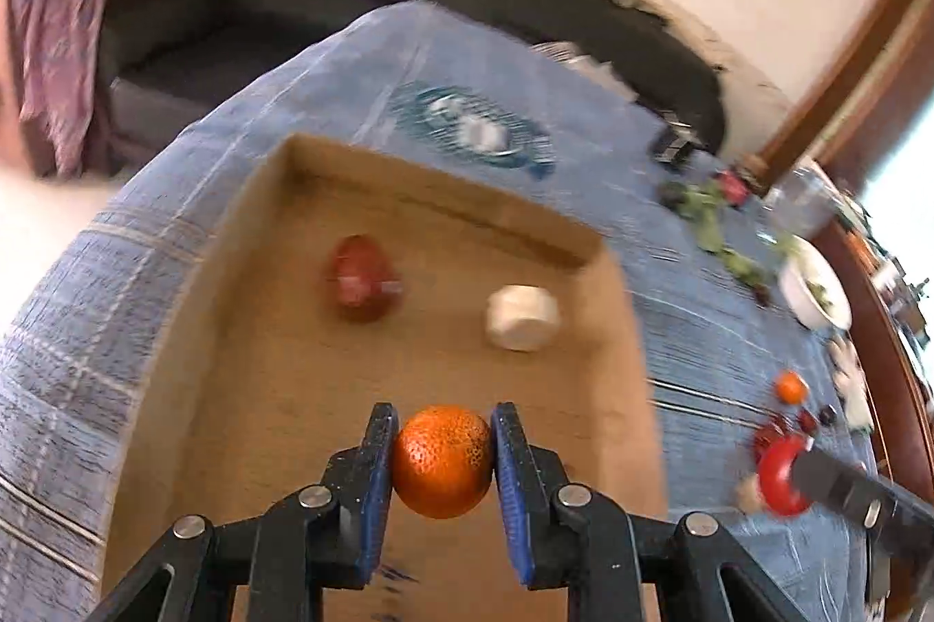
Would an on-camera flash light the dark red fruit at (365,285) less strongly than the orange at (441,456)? yes
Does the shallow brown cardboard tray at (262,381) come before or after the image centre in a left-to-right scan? before
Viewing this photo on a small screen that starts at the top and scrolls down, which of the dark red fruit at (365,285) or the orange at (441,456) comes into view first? the dark red fruit
